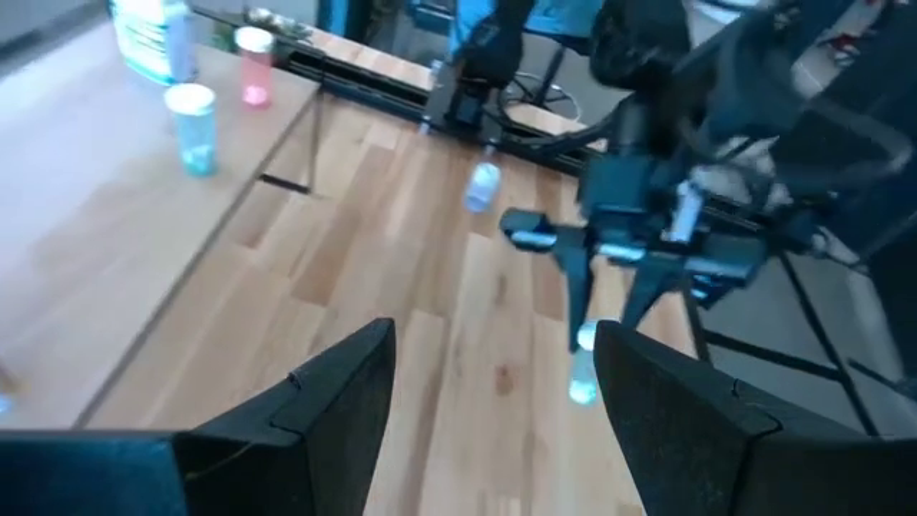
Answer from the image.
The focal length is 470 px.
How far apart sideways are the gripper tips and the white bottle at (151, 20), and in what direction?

left by 25.0cm

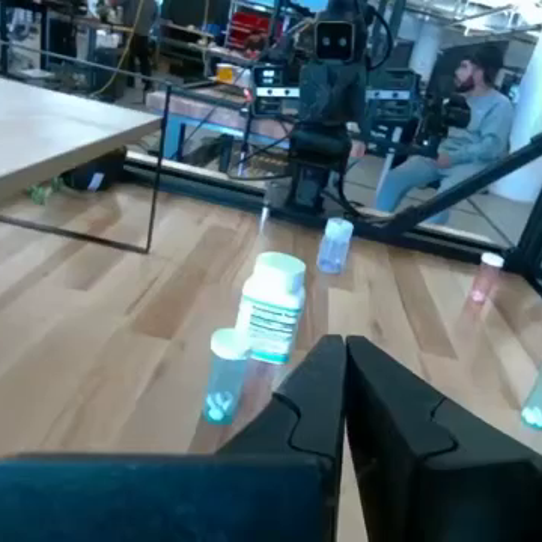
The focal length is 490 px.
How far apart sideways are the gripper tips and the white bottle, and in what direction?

left by 3.8cm

